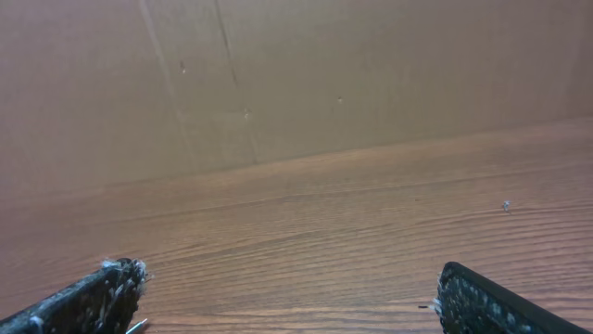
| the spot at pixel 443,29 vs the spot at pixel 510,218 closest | the spot at pixel 510,218 |
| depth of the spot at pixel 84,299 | 7 cm |
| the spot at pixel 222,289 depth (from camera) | 35 cm |
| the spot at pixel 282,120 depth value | 61 cm |
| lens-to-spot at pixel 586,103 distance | 55 cm |
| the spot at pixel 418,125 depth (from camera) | 60 cm |
